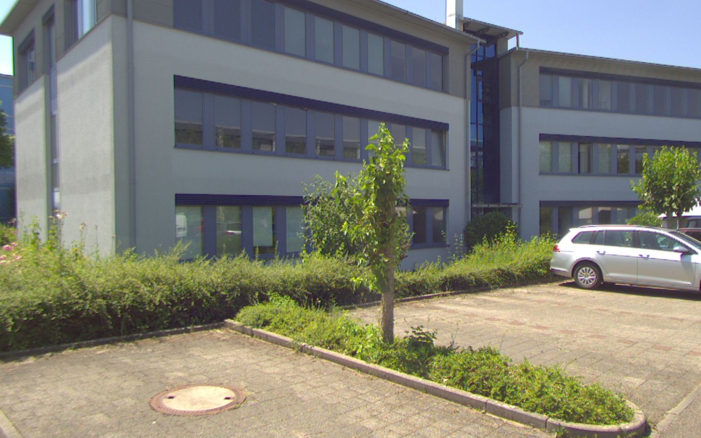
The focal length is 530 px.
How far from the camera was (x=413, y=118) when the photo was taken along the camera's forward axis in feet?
70.0

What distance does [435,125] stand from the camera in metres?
22.3

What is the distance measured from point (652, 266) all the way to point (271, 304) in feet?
28.0

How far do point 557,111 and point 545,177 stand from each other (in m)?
3.23

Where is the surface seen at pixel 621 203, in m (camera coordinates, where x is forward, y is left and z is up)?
(27.33, -14.29, 0.78)

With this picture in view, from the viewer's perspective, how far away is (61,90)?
1768 cm

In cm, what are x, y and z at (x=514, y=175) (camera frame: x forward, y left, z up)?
(2524, -796, 202)

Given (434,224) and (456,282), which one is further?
(434,224)

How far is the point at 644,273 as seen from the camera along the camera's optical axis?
11222 mm

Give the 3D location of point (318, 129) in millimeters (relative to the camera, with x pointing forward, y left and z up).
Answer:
(18485, 1111, 3017)

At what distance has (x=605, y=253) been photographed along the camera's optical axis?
11771 millimetres

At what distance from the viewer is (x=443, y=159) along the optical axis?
23.1 m

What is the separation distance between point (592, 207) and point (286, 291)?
23307mm

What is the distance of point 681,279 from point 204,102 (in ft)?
42.6

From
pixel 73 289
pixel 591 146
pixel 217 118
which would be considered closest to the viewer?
pixel 73 289

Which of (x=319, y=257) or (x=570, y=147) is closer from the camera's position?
(x=319, y=257)

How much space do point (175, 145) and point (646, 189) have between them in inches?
505

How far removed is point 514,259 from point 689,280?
355 centimetres

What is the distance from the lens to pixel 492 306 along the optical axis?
909 centimetres

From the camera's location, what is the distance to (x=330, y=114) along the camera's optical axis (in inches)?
743

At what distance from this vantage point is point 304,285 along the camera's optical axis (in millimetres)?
8184

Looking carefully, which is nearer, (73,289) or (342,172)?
(342,172)

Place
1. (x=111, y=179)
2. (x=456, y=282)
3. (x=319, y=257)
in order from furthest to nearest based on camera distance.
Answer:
(x=111, y=179) > (x=456, y=282) > (x=319, y=257)
